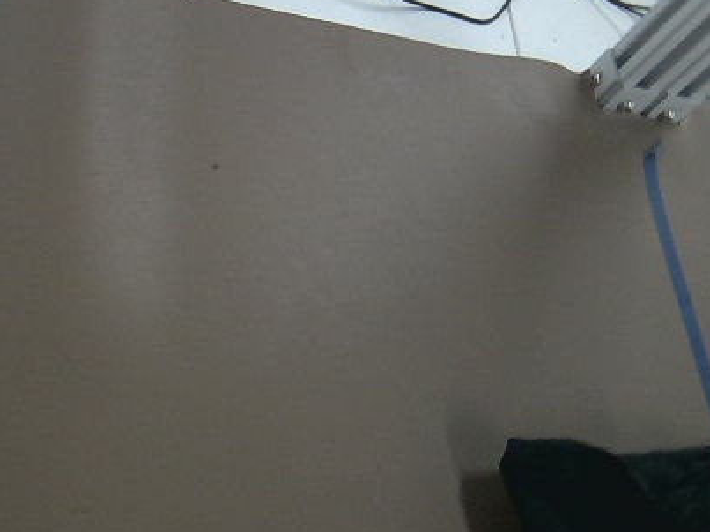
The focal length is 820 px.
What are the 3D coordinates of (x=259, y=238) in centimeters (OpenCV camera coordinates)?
(-4.7, -1.4, 40.5)

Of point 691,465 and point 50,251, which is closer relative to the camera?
point 50,251

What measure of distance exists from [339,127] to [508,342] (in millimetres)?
148

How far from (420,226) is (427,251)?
0.59 inches

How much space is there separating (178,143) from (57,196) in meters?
0.070

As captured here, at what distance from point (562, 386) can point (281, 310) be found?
153mm

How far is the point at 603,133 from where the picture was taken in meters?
0.538

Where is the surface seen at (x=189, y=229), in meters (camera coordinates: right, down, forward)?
(-0.080, -0.018, 0.392)

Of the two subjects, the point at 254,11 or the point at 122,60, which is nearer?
the point at 122,60

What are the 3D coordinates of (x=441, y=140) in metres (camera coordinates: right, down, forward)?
(0.049, -0.072, 0.483)

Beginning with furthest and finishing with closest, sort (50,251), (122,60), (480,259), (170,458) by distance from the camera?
(480,259), (122,60), (50,251), (170,458)

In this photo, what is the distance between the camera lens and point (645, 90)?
1.745ft

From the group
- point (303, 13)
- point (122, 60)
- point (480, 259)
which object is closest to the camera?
point (122, 60)

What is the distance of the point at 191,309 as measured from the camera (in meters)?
0.372

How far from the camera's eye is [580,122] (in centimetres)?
53.4

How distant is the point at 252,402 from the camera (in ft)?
1.188

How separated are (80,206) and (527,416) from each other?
24.0 centimetres

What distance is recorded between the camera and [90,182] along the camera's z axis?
0.383 m

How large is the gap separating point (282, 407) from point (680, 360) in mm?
236

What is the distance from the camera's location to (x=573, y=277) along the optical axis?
1.542ft

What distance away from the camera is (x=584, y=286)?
46.9 cm

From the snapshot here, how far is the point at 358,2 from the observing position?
26.41 inches

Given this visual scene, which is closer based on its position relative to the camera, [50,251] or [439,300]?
[50,251]
